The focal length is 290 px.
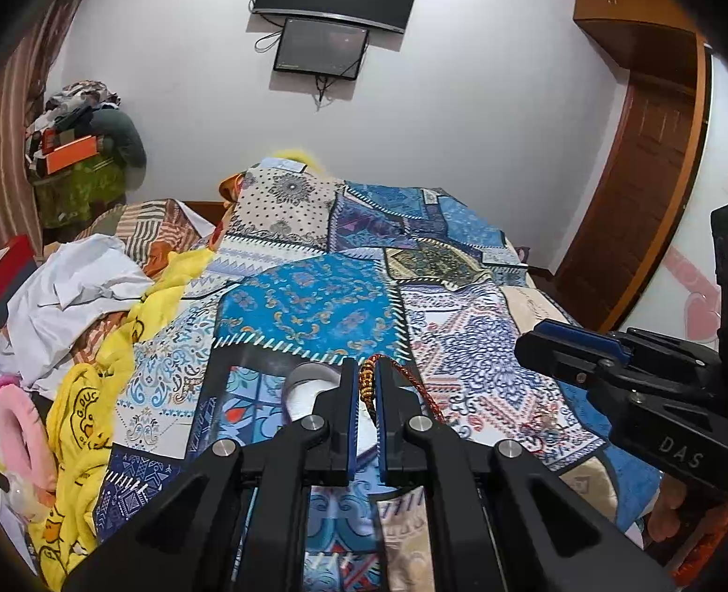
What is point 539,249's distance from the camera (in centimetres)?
197.6

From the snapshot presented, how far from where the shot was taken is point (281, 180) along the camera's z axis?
1.995 feet

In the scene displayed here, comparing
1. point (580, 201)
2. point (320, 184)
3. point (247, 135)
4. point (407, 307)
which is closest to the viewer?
point (407, 307)

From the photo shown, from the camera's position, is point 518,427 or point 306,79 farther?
point 306,79

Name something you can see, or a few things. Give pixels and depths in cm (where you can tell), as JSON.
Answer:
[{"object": "small white dish", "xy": [304, 391], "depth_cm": 23.6}, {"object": "yellow duck-print cloth", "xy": [82, 414]}]

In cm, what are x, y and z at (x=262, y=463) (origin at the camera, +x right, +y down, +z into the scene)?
(-2.8, 4.6, 6.6)

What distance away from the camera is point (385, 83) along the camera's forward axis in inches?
45.22

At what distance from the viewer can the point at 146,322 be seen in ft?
1.076

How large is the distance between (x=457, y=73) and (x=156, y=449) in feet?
5.774

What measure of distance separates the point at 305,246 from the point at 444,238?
1.223ft

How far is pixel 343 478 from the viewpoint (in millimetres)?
67

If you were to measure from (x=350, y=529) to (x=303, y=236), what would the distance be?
0.528 meters

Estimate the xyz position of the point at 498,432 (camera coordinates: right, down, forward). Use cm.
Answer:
(11.8, 12.1, 21.5)

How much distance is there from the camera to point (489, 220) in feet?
5.745

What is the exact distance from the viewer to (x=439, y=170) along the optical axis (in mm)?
1495

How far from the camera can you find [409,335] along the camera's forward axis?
0.351m

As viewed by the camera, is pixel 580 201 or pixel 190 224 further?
pixel 580 201

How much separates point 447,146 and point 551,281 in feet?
4.851
